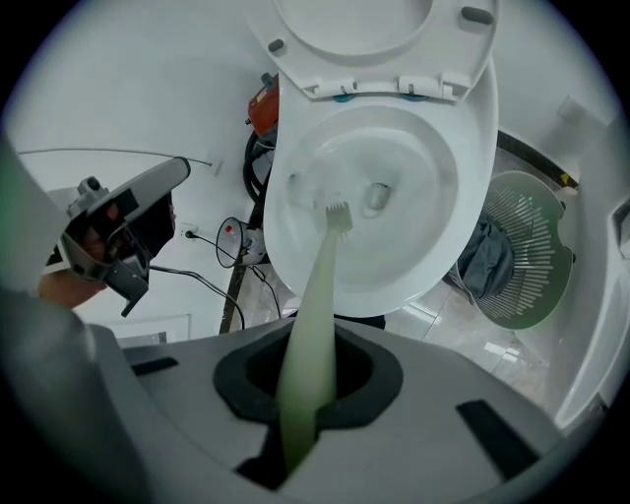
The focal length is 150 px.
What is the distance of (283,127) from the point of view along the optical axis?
0.941ft

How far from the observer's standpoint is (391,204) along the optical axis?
0.353 metres

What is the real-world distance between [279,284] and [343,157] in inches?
26.75

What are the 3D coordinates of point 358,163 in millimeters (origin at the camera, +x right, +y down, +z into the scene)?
(118, -222, 357)

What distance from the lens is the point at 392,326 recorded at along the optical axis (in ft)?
1.687

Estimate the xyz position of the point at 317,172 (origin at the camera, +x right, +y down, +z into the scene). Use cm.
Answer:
(0.7, -18.8, 35.1)

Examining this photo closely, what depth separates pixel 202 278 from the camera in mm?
708

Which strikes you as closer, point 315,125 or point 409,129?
point 409,129

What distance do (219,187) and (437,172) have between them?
81.9 centimetres

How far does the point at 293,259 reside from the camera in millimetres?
286

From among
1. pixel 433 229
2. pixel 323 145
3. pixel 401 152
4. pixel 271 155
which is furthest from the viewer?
pixel 271 155

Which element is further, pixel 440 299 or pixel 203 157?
pixel 203 157

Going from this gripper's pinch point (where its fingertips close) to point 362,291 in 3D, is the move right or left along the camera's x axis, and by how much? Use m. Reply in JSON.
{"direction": "right", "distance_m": 0.077}

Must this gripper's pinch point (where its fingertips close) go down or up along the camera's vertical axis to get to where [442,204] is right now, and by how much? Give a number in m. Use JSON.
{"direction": "up", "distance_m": 0.125}

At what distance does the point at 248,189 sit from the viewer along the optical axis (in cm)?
69.3

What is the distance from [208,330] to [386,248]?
3.933ft

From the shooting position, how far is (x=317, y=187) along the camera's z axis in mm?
362

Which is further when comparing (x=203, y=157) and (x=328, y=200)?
(x=203, y=157)

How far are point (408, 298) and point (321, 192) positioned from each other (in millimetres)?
305

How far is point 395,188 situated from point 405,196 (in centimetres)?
7.0

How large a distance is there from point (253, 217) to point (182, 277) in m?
0.512

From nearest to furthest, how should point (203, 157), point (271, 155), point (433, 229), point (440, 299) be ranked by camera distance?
point (433, 229) → point (440, 299) → point (203, 157) → point (271, 155)

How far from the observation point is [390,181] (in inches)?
14.66

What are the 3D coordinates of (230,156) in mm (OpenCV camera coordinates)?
(-407, -446, 602)

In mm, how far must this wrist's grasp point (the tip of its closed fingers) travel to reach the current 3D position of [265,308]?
848

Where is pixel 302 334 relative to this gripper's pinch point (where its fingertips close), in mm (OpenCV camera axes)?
(1, -6, -33)

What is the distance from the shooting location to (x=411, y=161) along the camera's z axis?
254 mm
